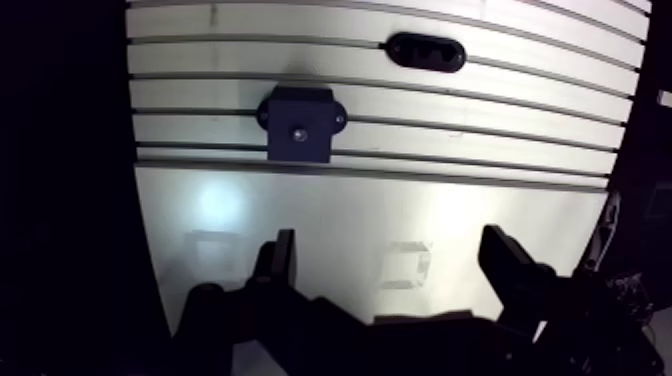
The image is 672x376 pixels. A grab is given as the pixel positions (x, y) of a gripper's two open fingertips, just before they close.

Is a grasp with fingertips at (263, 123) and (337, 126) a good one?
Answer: Yes

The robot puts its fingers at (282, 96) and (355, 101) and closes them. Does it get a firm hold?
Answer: No

